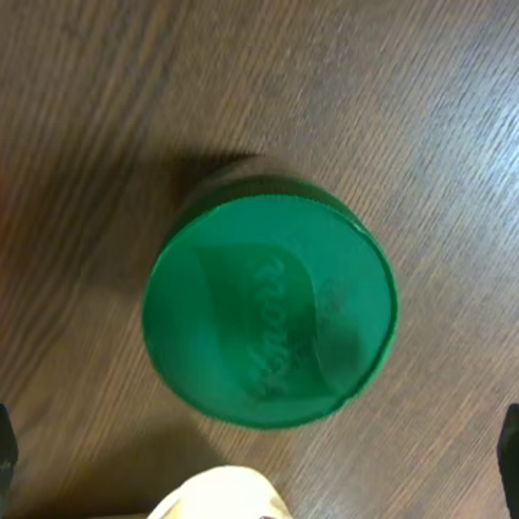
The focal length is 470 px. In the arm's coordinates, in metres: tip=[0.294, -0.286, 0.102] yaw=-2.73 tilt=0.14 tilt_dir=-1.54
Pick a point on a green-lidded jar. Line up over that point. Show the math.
Green-lidded jar: pixel (271, 300)
Spot straight below the gripper: (255, 359)
Offset right in the image ≈ 0.004 m
Offset up in the image ≈ 0.017 m
Image right, in the arm's axes = (cos(yaw), sin(yaw)) = (cos(-2.73), sin(-2.73)) = (-0.916, -0.400)
Image up, in the arm's axes = (-sin(yaw), cos(yaw)) = (0.400, -0.916)
Move = offset right × image right + offset up × image up = 0.004 × (-0.916, -0.400) + 0.017 × (0.400, -0.916) = (0.003, -0.017) m
Target = tip + move = (0.294, -0.286) + (0.003, -0.017) = (0.297, -0.303) m
Distance to move = √(0.003² + (-0.017)²) = 0.017 m
Lined up to begin with (within 0.02 m)? 0.017 < 0.02, so yes
